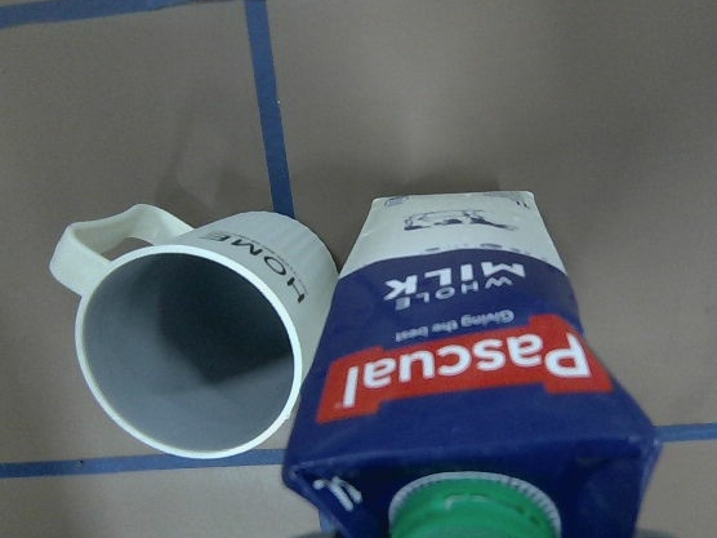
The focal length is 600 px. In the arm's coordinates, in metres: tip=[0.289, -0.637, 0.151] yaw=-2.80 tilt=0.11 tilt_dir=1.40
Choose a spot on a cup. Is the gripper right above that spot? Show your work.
Cup: pixel (199, 325)
Spot straight below the gripper: (454, 334)
Offset right in the image ≈ -0.124 m
Offset up in the image ≈ 0.011 m
Image right, in the arm's axes = (cos(yaw), sin(yaw)) = (cos(-2.80), sin(-2.80)) = (-0.942, -0.335)
Image up, in the arm's axes = (-sin(yaw), cos(yaw)) = (0.335, -0.942)
Move = offset right × image right + offset up × image up = -0.124 × (-0.942, -0.335) + 0.011 × (0.335, -0.942) = (0.120, 0.031) m
Goal = tip + move = (0.289, -0.637) + (0.120, 0.031) = (0.409, -0.606) m
Distance to move = √(0.120² + 0.031²) = 0.124 m
Lined up (within 0.02 m)? 0.124 ≥ 0.02, so no
